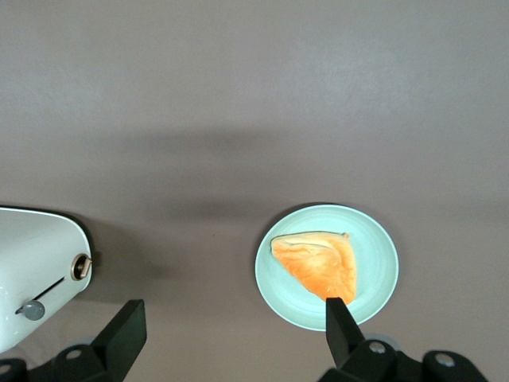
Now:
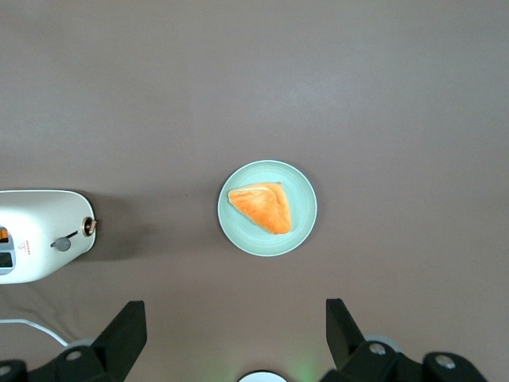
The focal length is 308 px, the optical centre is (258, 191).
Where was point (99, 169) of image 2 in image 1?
[99, 188]
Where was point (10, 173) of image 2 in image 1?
out of view
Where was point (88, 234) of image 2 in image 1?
[79, 278]
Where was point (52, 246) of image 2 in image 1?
[17, 313]
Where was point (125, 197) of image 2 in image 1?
[131, 228]
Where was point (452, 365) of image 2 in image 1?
on the gripper
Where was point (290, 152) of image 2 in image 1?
[368, 193]
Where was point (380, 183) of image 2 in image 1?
[495, 250]
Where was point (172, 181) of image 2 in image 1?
[195, 214]
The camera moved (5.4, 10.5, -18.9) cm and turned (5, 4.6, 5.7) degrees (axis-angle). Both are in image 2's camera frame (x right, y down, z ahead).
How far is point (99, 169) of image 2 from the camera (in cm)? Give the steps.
Same point in image 1: (99, 188)
Lens distortion: small
Without the rotation = (99, 188) rotated by (-5, -4.6, -5.7) degrees = (67, 233)
Parallax in y = 233 - 169 = 64 px
Pixels from centre = 233 - 191 = 42 px
Depth = (focal length · move down - pixels from centre · move ahead) / parallax = (308 · 10.5 - 42 · (-18.9)) / 64 = (3234 - (-793.8)) / 64 = 4027.8 / 64 = 62.9 cm
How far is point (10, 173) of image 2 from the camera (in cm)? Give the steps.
Same point in image 1: out of view, so can't triangulate
Estimated depth ≈ 62.3 cm
